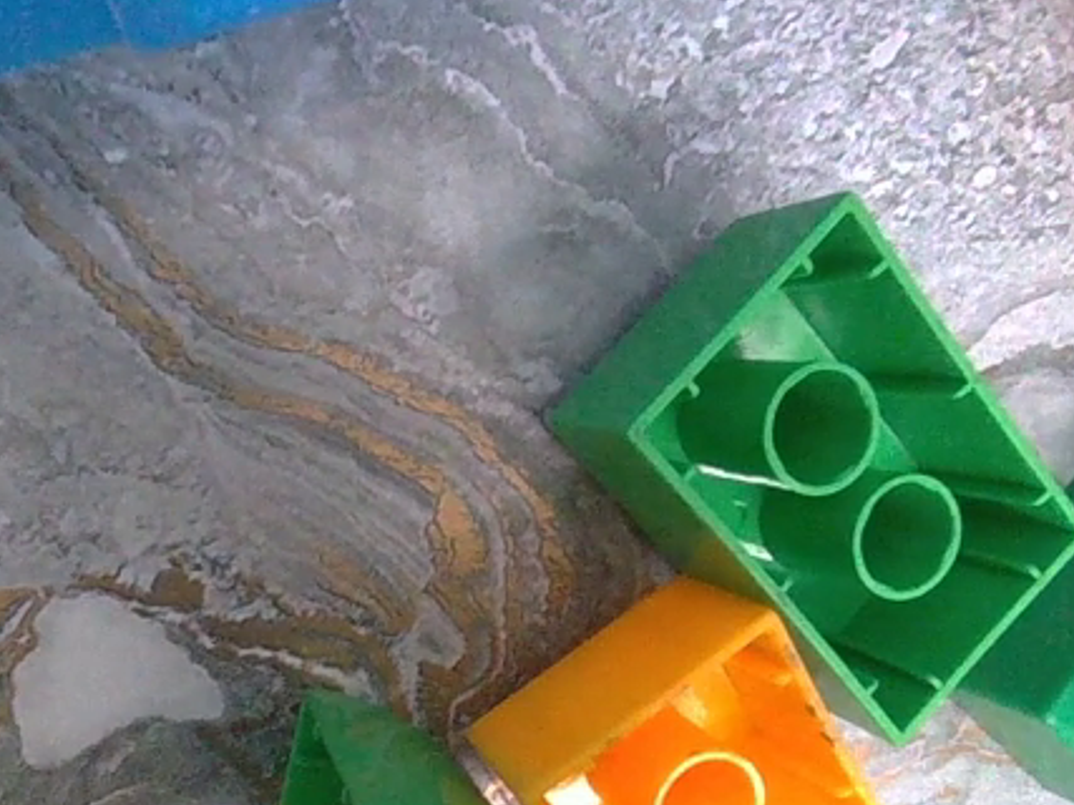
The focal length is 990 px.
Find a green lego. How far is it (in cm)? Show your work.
Pixel: (791, 421)
Edges: (673, 287), (1008, 622)
Apparent size = √((1008 - 673)² + (622 - 287)²) = 474 px
True size ≈ 5.0 cm
Depth = focal length · true size / apparent size = 990 · 5.0 / 474 = 10.4 cm
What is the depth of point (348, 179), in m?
0.10
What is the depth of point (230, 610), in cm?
10.7
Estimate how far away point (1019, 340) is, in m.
0.13
